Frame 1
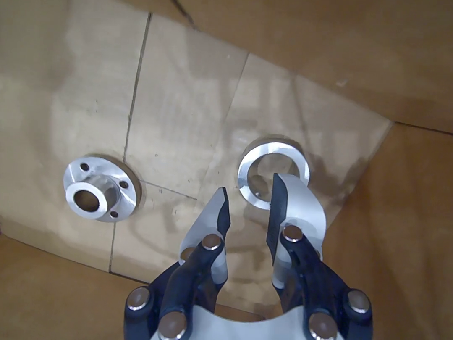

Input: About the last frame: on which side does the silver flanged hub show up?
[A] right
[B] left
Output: [B] left
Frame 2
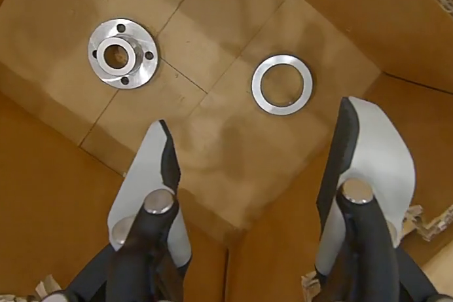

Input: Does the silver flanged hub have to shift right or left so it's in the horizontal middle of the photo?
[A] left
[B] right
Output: [B] right
